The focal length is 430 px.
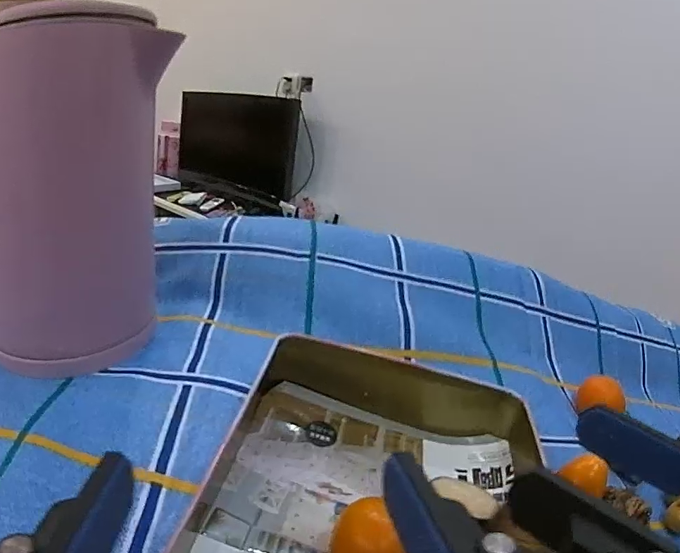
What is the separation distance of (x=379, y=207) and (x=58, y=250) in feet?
4.972

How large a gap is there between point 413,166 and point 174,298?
1355mm

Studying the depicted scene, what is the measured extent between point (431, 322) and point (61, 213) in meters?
0.284

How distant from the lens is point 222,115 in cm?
185.9

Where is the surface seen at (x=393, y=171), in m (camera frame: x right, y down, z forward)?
(0.210, -0.401, 1.606)

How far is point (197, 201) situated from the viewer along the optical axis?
189.5 centimetres

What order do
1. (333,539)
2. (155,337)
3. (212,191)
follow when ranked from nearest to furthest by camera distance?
1. (333,539)
2. (155,337)
3. (212,191)

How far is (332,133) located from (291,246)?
1468 millimetres

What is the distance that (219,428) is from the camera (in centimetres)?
21.3

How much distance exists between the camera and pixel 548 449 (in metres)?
0.261

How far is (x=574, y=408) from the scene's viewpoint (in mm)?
317

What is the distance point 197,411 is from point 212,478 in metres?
0.088

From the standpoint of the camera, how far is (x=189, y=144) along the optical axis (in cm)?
203.5

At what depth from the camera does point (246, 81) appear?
75.86 inches

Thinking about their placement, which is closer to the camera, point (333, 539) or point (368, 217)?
point (333, 539)

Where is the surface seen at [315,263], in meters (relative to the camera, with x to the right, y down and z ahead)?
(-0.020, -0.011, 0.364)

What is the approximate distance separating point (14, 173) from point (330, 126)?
1651 millimetres

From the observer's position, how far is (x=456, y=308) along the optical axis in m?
0.372

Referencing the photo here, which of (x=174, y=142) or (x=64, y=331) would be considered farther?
(x=174, y=142)

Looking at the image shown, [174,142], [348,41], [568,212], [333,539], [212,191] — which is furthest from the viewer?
[174,142]

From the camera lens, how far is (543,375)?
348 mm

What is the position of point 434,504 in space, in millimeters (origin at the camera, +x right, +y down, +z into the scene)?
(23, 50, 86)
